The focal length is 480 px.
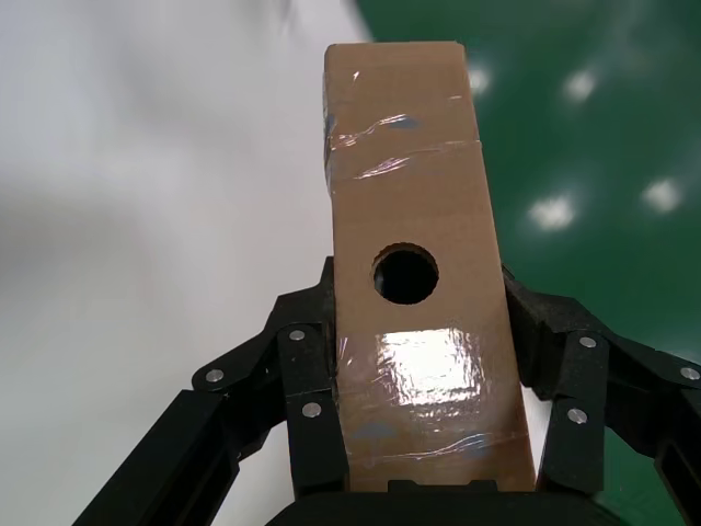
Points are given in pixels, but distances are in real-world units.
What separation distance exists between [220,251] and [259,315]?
90 mm

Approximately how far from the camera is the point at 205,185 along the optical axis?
597mm

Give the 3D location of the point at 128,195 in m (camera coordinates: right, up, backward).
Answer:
(-0.255, 0.078, -0.572)

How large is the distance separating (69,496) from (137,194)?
32.1 cm

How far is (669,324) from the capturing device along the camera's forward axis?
0.59 m

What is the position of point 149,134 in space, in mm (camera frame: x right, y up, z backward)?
(-254, 164, -628)

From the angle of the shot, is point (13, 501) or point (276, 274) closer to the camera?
point (13, 501)

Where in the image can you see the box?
[412, 263]

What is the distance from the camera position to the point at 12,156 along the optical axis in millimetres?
578

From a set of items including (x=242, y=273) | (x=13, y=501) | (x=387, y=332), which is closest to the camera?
(x=387, y=332)

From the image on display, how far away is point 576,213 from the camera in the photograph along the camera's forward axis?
66.7 cm

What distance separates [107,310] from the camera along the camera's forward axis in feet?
1.62

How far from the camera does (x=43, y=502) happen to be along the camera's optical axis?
399mm

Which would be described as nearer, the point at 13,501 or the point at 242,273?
the point at 13,501

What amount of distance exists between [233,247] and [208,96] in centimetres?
25.7

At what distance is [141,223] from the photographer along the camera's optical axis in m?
0.55

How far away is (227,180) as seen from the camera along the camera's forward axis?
0.61m

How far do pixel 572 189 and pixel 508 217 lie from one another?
0.434ft
